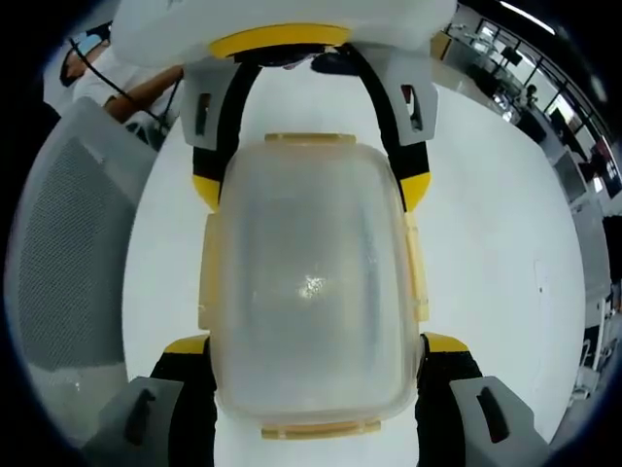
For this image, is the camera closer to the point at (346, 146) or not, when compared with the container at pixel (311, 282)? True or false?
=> false
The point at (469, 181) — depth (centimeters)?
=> about 22.7 centimeters
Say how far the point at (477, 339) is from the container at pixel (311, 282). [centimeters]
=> about 21.3 centimeters
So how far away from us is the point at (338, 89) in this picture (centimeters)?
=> about 26.8 centimeters
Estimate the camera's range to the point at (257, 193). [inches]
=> about 4.3 inches
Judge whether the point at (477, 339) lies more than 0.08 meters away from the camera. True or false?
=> true
